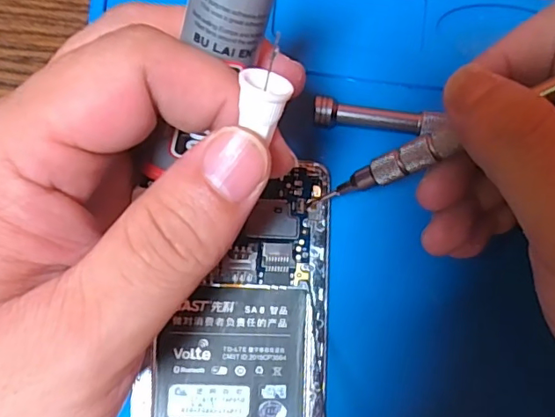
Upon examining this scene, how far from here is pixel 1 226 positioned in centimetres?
10.8

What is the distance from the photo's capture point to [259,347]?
190 mm

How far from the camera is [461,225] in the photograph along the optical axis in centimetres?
16.6

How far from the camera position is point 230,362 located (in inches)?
7.43

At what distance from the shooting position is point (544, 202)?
0.119 m

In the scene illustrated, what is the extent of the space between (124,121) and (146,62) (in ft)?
0.045

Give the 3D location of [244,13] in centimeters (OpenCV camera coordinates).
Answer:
(-0.7, -4.6, 12.6)

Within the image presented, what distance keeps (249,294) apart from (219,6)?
104mm

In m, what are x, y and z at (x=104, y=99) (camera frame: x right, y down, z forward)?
(-0.036, -0.022, 0.113)

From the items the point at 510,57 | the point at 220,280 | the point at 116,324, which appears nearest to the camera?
the point at 116,324

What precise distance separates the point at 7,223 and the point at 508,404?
181 millimetres

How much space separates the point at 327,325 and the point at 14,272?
11.5 cm

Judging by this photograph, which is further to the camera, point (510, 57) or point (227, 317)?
point (227, 317)

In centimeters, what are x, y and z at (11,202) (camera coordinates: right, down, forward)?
(-5.3, -0.1, 10.9)

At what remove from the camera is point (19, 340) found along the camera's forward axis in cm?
10.7

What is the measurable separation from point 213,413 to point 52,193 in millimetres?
110

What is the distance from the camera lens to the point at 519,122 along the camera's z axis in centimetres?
12.2

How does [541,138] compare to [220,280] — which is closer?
[541,138]

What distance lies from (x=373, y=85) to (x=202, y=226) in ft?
0.383

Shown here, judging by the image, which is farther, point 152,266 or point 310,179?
point 310,179

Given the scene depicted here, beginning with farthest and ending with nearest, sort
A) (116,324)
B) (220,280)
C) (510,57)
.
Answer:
(220,280), (510,57), (116,324)

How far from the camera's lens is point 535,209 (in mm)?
122

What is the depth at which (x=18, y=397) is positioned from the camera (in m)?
0.107
